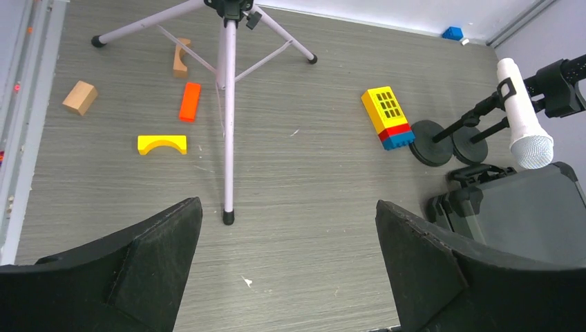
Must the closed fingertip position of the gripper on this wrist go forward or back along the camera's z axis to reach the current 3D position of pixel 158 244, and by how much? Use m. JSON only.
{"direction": "back", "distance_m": 0.049}

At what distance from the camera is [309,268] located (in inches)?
20.41

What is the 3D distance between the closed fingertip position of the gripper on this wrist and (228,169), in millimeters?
319

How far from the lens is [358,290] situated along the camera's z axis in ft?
1.739

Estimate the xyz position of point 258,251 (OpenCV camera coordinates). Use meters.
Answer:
(-0.059, 0.143, 0.503)

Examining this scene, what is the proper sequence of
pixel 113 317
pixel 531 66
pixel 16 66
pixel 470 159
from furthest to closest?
pixel 531 66, pixel 470 159, pixel 16 66, pixel 113 317

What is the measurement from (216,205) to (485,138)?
0.688m

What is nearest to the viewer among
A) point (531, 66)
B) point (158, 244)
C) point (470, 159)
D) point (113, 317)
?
point (113, 317)

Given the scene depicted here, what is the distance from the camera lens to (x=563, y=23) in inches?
30.11

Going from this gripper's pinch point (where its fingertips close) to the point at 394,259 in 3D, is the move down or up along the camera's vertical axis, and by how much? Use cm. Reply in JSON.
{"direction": "down", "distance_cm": 2.0}

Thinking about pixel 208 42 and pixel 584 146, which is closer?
pixel 208 42

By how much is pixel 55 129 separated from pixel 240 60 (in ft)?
1.159

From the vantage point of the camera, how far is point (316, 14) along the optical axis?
741 millimetres

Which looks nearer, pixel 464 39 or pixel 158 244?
pixel 158 244

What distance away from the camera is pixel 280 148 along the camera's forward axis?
1.915 feet

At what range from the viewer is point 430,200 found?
0.605 metres

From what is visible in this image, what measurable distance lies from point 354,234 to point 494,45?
80.8cm

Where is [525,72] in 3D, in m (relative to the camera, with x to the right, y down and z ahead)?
(0.671, -0.270, 0.852)

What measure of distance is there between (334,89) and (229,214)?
0.369 metres

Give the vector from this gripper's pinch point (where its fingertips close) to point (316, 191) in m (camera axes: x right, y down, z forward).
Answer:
(0.049, 0.030, 0.424)

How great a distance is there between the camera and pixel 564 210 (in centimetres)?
59.7

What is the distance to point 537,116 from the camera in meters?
0.817

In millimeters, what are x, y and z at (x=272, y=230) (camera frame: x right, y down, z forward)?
(-36, 112, 523)

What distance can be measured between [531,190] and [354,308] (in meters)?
0.422

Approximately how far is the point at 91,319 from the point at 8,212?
510 mm

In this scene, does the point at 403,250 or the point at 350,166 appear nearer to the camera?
the point at 403,250

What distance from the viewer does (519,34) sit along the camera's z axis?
0.867m
